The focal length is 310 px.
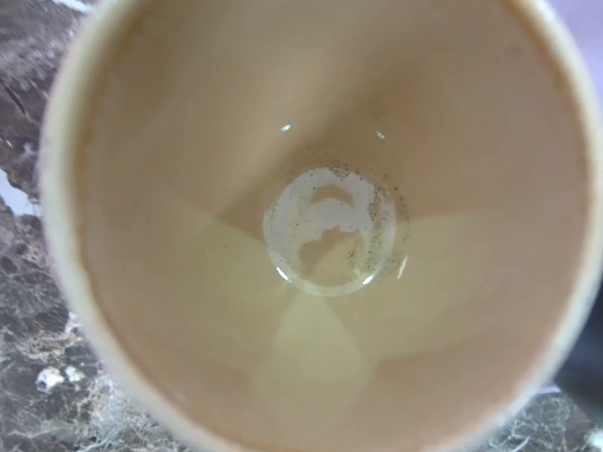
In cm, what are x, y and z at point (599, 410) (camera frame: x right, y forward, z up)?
(8.1, 7.6, -4.7)

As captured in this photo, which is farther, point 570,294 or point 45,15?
point 45,15

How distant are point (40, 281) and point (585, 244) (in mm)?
241

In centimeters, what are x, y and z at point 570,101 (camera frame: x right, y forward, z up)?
(4.1, 4.5, 1.8)

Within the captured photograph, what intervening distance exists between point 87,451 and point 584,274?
255 mm

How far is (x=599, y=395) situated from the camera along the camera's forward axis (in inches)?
2.93

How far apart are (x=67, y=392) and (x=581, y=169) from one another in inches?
9.89

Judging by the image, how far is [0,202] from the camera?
0.190 m

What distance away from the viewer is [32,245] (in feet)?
0.620

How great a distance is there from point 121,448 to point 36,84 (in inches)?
7.76

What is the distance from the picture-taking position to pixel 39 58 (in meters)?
0.184

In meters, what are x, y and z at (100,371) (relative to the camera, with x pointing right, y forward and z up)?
(-0.115, 0.189, -0.079)

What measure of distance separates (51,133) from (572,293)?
7.9 centimetres

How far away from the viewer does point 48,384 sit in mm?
192

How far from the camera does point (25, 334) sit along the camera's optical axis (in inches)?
7.56

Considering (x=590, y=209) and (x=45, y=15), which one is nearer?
(x=590, y=209)

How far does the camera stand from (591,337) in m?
0.077

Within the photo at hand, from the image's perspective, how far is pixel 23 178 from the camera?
0.188m

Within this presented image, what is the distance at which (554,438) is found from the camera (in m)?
0.165

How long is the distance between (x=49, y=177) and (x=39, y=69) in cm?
18.4
